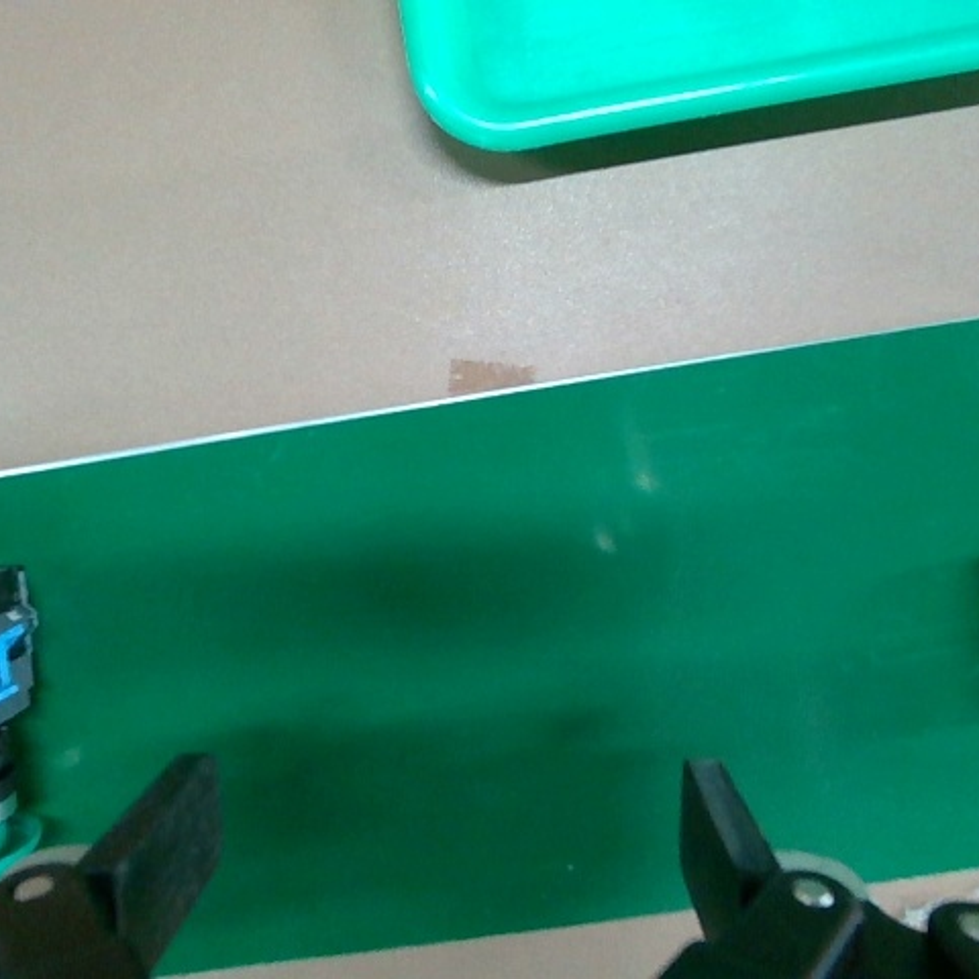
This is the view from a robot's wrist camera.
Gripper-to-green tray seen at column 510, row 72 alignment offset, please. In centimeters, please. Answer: 1.3 to the right and 18.7 up
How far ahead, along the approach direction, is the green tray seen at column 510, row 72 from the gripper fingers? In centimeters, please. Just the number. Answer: 11.8
